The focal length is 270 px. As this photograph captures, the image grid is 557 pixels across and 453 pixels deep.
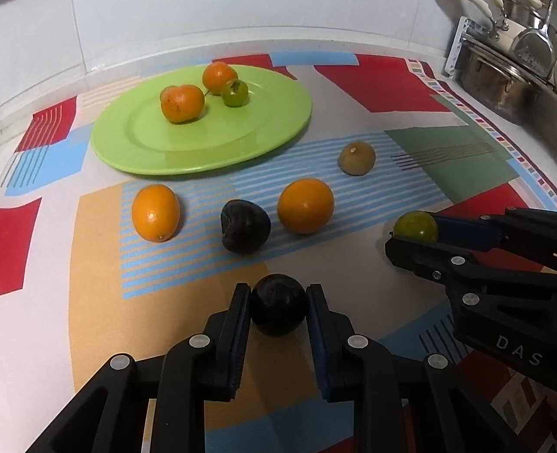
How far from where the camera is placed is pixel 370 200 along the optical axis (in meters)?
0.187

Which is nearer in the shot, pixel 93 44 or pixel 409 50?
pixel 93 44

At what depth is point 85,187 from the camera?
0.181 meters

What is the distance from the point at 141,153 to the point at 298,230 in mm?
140

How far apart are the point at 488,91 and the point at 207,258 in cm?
59.3

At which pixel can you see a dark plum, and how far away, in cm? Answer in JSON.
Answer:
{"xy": [279, 309], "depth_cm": 10.1}

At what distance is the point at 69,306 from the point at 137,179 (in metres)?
0.110

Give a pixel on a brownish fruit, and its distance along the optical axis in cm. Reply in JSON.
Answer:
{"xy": [356, 158], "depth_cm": 18.7}

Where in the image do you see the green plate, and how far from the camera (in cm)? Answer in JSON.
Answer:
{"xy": [142, 138], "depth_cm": 21.4}

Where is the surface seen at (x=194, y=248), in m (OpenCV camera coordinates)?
(-0.050, 0.013, 0.154)

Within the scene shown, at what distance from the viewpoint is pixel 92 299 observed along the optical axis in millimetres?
126

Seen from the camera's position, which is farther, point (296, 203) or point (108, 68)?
point (108, 68)

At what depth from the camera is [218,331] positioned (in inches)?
3.33

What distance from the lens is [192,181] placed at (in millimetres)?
188

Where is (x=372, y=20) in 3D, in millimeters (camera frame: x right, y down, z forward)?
(170, -370, 352)

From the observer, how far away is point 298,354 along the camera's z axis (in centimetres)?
12.0

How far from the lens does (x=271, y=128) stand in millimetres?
215

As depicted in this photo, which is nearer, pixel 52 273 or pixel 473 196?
pixel 52 273

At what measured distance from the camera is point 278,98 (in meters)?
0.252

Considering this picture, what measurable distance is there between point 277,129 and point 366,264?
0.128 meters
